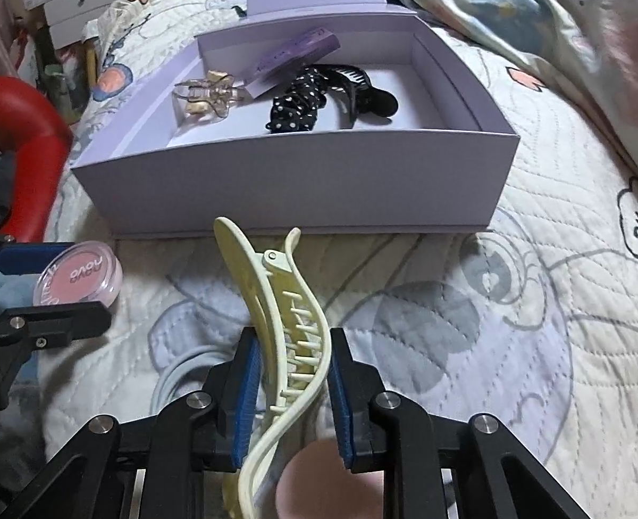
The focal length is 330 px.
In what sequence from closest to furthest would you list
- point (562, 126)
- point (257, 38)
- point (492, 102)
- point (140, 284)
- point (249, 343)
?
point (249, 343) → point (492, 102) → point (140, 284) → point (562, 126) → point (257, 38)

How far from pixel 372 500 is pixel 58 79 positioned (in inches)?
70.04

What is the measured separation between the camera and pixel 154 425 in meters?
0.06

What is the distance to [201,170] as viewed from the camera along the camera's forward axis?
0.446ft

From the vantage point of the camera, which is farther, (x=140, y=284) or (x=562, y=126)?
(x=562, y=126)

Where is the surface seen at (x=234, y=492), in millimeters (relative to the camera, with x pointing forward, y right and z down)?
(74, -23, 67)

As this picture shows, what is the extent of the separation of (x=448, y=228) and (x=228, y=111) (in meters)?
0.20

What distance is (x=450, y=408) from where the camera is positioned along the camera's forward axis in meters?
0.12

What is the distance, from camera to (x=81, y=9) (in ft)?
2.64

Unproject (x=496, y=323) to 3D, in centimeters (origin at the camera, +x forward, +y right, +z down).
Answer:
(14.5, 8.9, 3.2)

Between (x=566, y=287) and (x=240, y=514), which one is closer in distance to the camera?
(x=240, y=514)

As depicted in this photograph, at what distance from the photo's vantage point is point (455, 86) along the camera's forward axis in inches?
7.18

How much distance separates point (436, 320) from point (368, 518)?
93mm

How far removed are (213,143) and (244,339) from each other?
0.08 metres

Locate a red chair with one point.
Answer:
(18, 121)

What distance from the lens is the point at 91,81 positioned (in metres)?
1.12

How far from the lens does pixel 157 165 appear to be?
0.13 metres

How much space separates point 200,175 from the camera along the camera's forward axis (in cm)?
13.8

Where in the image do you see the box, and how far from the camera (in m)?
(300, 185), 0.142 m
